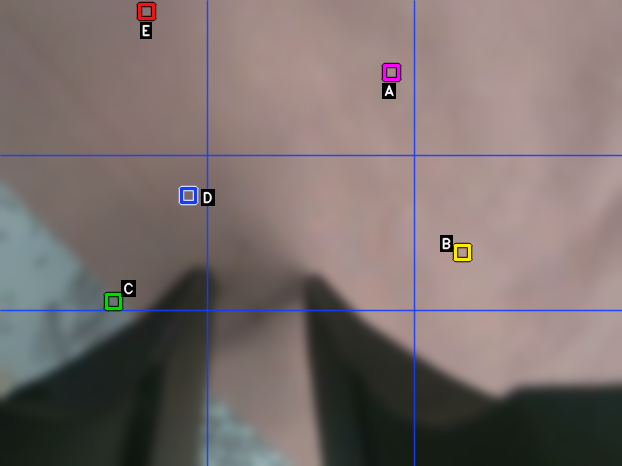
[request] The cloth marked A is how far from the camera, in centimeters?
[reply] 13.9 cm
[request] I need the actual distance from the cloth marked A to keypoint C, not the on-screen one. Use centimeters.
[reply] 8.9 cm
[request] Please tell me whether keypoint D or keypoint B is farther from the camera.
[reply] Keypoint B
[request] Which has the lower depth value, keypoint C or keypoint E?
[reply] Keypoint E
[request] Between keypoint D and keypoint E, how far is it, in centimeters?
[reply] 4.3 cm
